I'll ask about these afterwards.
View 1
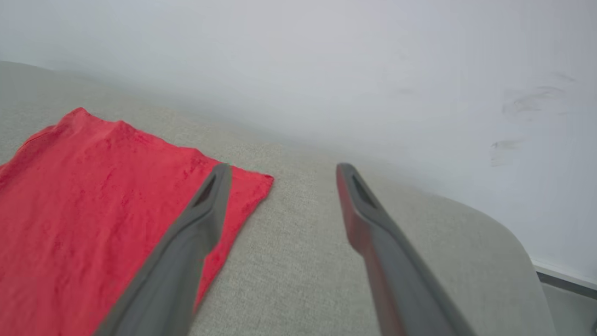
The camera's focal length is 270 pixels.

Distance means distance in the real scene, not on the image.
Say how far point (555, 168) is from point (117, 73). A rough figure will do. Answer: approx. 1002 mm
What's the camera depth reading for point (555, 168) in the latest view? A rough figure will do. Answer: approx. 496 mm
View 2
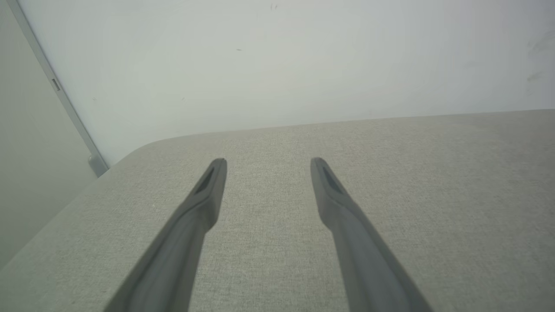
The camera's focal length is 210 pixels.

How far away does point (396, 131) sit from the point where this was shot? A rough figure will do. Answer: approx. 395 mm
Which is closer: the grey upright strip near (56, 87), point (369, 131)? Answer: point (369, 131)
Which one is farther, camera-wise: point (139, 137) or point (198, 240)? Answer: point (139, 137)
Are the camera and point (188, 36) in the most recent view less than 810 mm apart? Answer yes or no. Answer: yes
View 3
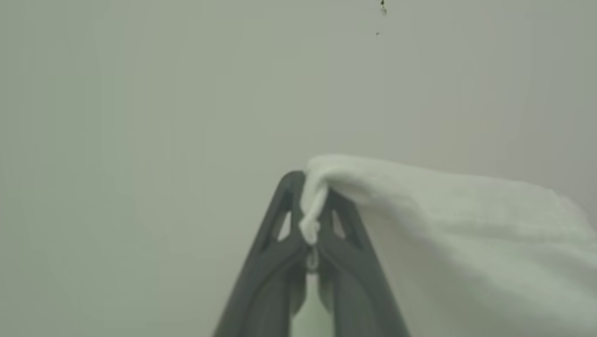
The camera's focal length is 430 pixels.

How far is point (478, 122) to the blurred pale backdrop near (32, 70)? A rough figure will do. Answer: approx. 315 mm
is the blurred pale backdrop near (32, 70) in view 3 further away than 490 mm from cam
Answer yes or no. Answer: no
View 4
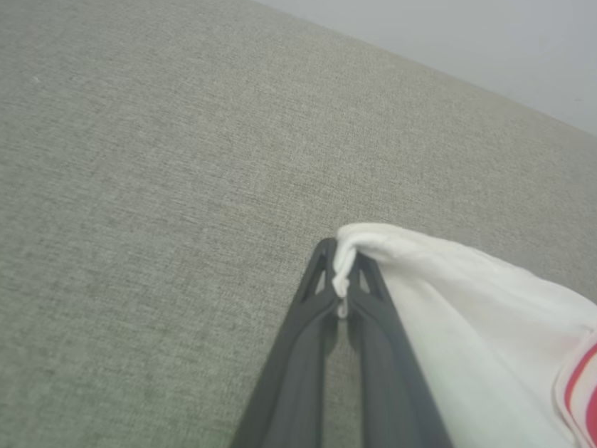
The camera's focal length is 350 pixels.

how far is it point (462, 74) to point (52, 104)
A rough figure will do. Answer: approx. 555 mm
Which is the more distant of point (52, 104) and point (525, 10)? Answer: point (525, 10)
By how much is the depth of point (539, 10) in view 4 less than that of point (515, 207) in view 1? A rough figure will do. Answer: 132 mm
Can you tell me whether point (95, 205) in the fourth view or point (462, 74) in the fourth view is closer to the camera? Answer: point (95, 205) in the fourth view
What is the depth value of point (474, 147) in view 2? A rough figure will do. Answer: approx. 316 mm
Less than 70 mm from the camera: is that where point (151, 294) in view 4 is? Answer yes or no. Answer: no
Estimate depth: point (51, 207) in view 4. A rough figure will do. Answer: approx. 158 mm
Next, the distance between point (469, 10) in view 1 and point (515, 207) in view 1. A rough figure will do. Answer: approx. 415 mm
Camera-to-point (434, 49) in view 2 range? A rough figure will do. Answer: approx. 559 mm
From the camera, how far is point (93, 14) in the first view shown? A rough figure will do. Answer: approx. 572 mm
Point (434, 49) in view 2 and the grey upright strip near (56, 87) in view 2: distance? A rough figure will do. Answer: approx. 1152 mm
